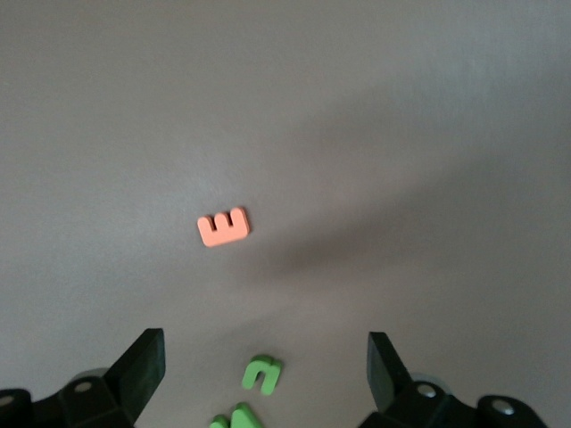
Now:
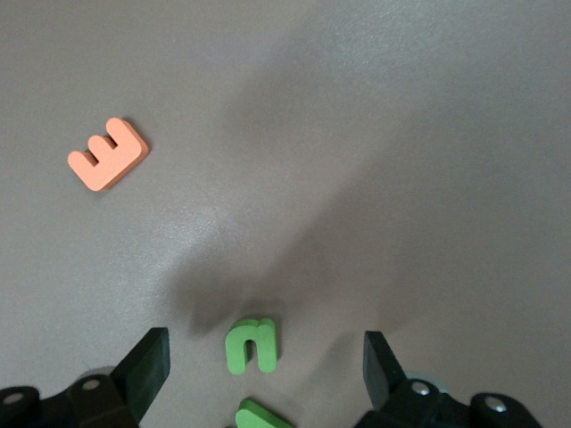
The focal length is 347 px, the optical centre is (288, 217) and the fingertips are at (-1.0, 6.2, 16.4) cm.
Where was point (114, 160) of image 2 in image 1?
[226, 232]
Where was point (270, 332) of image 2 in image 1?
[277, 371]
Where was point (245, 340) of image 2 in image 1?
[259, 370]
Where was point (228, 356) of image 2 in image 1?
[245, 376]
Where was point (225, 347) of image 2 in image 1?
[245, 370]
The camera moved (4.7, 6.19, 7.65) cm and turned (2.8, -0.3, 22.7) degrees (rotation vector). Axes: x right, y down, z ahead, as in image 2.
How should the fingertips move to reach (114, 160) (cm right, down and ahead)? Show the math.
In image 1: (226, 232)
Lens distortion: small
Corrected for the turn = (226, 232) rotated by (-2.8, 0.3, -22.7) degrees = (241, 271)
Shift in x = 241 − 114 = 127 px
Pixels from centre = 241 − 288 = -47 px
Depth = (focal length × move right − pixels from centre × move ahead) / shift = (347 × 4.7 − (-47) × 7.65) / 127 = (1630.9 − (-359.55)) / 127 = 1990.45 / 127 = 15.7 cm
Right of the camera = (x − centre x) × depth / focal length = (114 − 288) × 15.7 / 347 = -7.9 cm
Down from the camera = (y − centre y) × depth / focal length = (160 − 217) × 15.7 / 347 = -2.6 cm
Offset = (right, down, depth) − fingertips = (-7.9, -2.6, 15.7) − (-1.0, 6.2, 16.4) = (-6.9, -8.8, -0.7) cm
Would the fingertips close on that exact spot? no
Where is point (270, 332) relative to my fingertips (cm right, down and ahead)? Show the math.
In image 1: (277, 371)
Lens distortion: small
Corrected for the turn = (277, 371) rotated by (-2.8, 0.3, -22.7) degrees = (344, 383)
Shift in x = 344 − 270 = 74 px
Pixels from centre = 344 − 288 = 56 px
Depth = (focal length × move right − pixels from centre × move ahead) / shift = (347 × 4.7 − 56 × 7.65) / 74 = (1630.9 − 428.4) / 74 = 1202.5 / 74 = 16.2 cm
Right of the camera = (x − centre x) × depth / focal length = (270 − 288) × 16.2 / 347 = -0.8 cm
Down from the camera = (y − centre y) × depth / focal length = (332 − 217) × 16.2 / 347 = 5.4 cm
Offset = (right, down, depth) − fingertips = (-0.8, 5.4, 16.2) − (-1.0, 6.2, 16.4) = (0.2, -0.8, -0.2) cm
Would the fingertips close on that exact spot? yes
